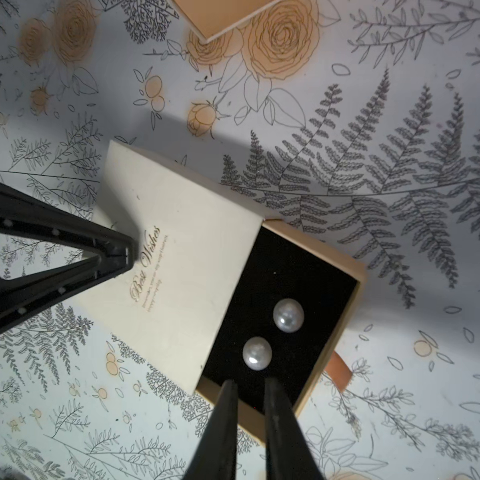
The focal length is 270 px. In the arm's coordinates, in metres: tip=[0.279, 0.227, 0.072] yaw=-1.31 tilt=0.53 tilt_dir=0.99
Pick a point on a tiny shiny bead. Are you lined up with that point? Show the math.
Tiny shiny bead: pixel (256, 352)
Going straight down, the gripper lands at: (272, 358)
Error right in the picture ≈ -0.007 m
Error up in the picture ≈ 0.002 m
Picture right, in the arm's axes = (cos(yaw), sin(yaw)) = (cos(-1.31), sin(-1.31)) = (0.258, -0.966)
Picture up, in the arm's axes = (-sin(yaw), cos(yaw)) = (0.966, 0.258)
Move = error right × picture right + error up × picture up = -0.007 × (0.258, -0.966) + 0.002 × (0.966, 0.258) = (0.000, 0.007) m
Goal = tip + move = (0.279, 0.227) + (0.000, 0.007) = (0.279, 0.234) m
Length of the move = √(0.000² + 0.007²) = 0.007 m
Lined up (within 0.02 m)? 0.007 < 0.02, so yes
